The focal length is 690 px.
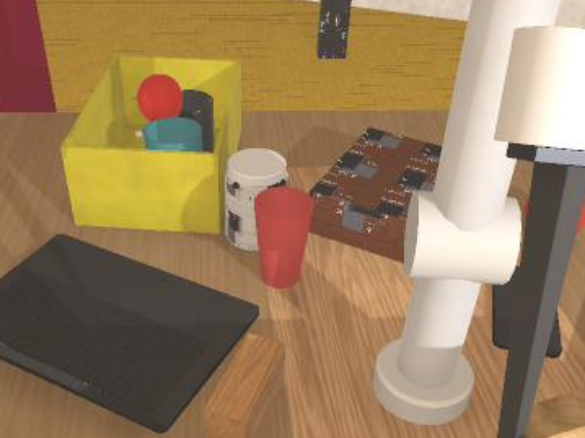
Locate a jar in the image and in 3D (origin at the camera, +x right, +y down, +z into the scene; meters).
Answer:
[246,186], at (-0.058, -0.038, 0.851)

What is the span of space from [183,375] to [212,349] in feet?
0.159

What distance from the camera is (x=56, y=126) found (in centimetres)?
116.7

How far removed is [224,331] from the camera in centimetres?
76.5

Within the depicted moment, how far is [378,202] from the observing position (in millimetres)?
898

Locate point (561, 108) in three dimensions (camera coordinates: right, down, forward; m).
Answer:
(0.091, -0.037, 0.249)

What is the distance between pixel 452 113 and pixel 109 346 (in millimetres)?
432

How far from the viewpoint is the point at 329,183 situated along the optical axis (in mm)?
931

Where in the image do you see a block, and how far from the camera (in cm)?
[245,398], 62.5 cm

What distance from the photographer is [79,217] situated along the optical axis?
3.051 ft

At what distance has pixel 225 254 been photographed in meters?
0.900

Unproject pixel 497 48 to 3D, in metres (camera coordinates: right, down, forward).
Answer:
(0.139, -0.116, 0.499)

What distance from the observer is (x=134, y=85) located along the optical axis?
1139 mm

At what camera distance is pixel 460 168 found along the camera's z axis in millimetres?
551

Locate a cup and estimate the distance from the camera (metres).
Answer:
(282, 233), 0.791 metres

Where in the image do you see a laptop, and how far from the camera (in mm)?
(95, 328), 756 mm
